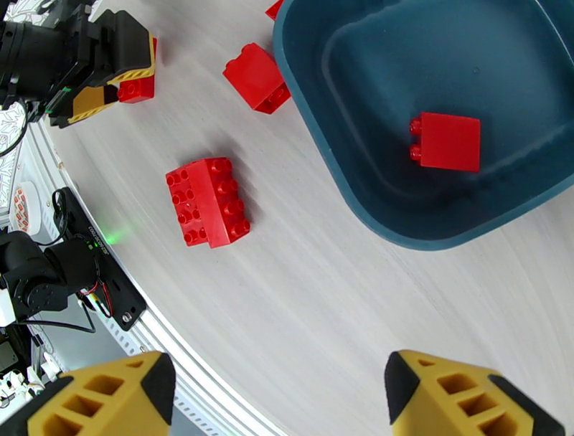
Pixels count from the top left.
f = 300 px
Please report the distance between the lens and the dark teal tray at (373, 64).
18.0 cm

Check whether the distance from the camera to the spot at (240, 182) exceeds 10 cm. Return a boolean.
True

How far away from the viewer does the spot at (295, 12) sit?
13.6 cm

